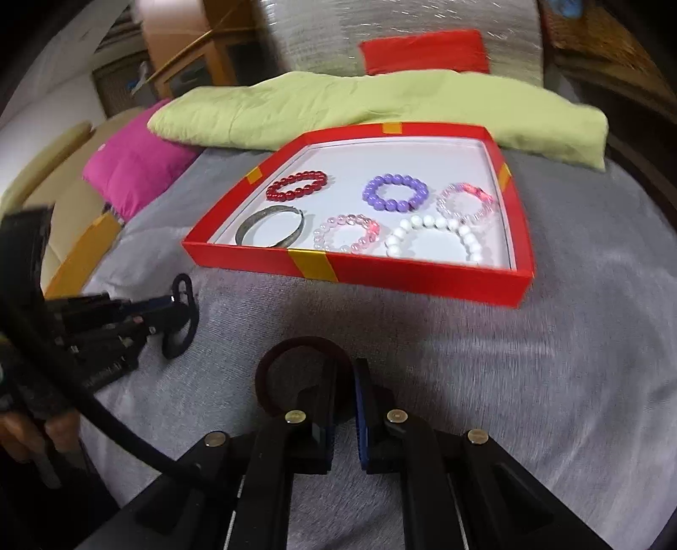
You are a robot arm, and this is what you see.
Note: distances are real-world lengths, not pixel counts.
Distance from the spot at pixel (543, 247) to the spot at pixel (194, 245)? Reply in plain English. Straight-line distance, the spot at pixel (194, 245) to the spot at pixel (543, 247): 0.281 m.
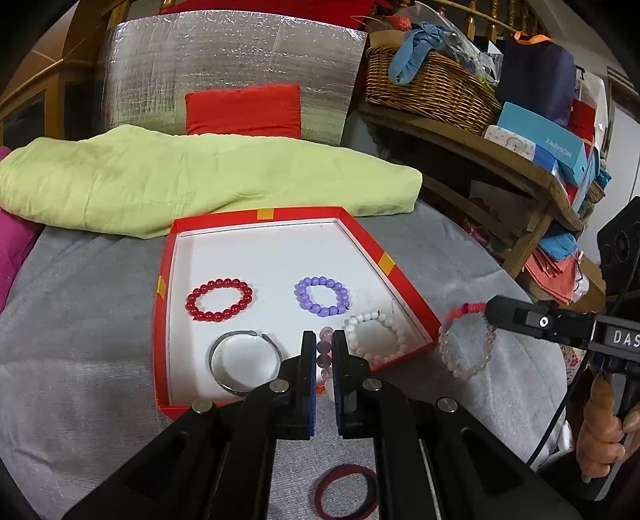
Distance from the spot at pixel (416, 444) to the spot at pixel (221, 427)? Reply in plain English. Straight-line distance, the spot at pixel (221, 427) to the spot at pixel (416, 444): 0.061 m.
